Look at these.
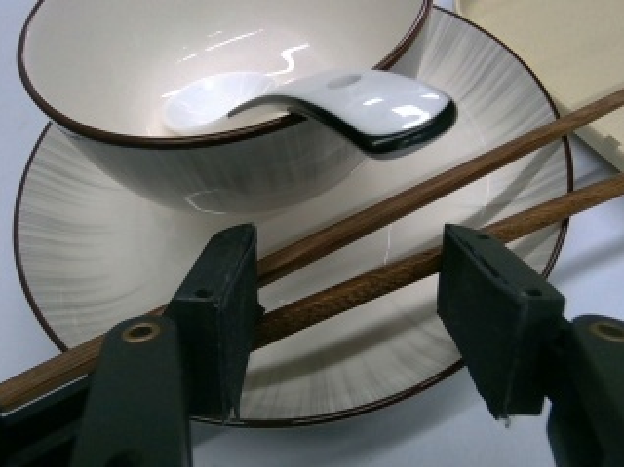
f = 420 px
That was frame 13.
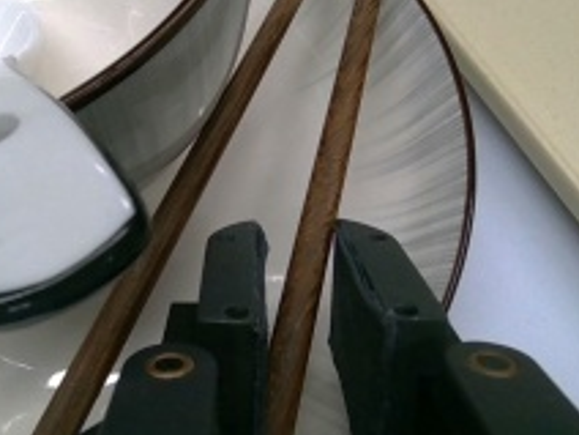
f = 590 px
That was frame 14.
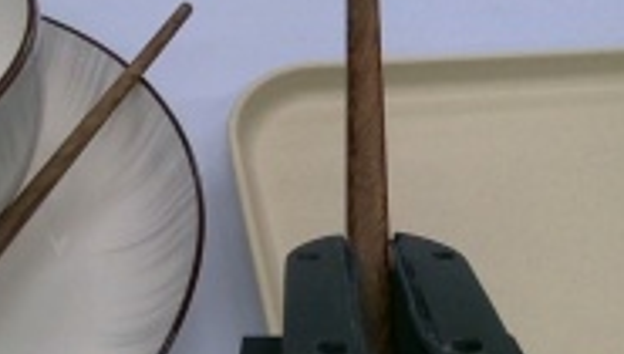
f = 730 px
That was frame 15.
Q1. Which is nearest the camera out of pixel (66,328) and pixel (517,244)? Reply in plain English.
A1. Pixel (66,328) is in front.

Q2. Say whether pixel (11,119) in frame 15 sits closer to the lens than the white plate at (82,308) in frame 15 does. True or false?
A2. true

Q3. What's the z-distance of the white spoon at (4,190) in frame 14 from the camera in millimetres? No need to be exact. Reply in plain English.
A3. Looks like 50mm.

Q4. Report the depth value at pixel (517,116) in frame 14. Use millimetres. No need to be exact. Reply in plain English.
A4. Around 154mm.

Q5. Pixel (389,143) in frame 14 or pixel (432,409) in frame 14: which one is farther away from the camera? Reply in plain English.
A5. That's pixel (389,143) in frame 14.

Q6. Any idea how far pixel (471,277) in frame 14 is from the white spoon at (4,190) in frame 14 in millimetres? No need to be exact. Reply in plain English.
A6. 116mm or so.

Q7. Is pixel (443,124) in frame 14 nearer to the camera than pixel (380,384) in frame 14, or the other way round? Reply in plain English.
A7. Pixel (380,384) in frame 14, I think.

